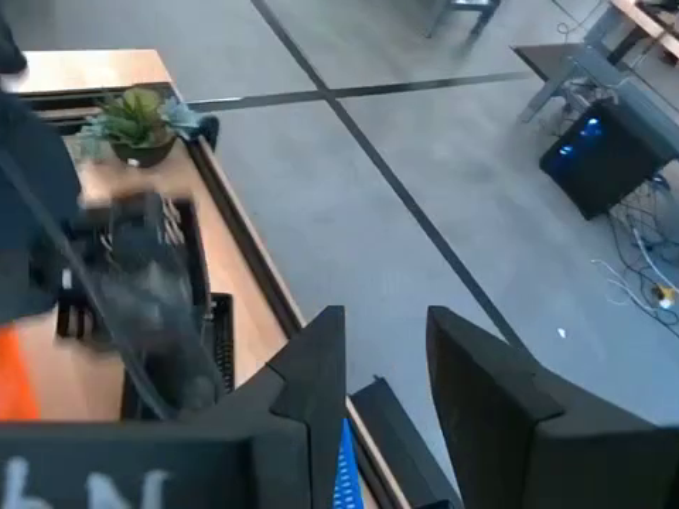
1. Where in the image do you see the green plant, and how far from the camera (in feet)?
136,120, 2.0 feet
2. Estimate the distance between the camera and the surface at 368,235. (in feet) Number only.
6.4
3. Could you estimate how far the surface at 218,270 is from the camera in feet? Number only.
2.1
